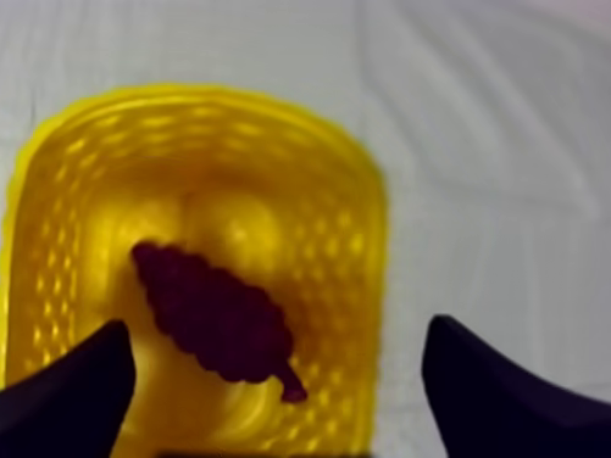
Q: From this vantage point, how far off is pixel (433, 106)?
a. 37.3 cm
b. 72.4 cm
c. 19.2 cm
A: a
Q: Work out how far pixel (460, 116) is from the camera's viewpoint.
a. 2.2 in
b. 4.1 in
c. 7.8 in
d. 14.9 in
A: d
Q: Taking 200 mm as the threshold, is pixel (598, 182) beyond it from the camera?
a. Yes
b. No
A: a
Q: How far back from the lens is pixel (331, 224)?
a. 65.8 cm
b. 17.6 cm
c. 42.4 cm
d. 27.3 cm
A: d
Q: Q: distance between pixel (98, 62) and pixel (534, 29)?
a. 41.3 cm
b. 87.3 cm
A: a
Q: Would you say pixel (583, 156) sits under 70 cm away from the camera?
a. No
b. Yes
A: b
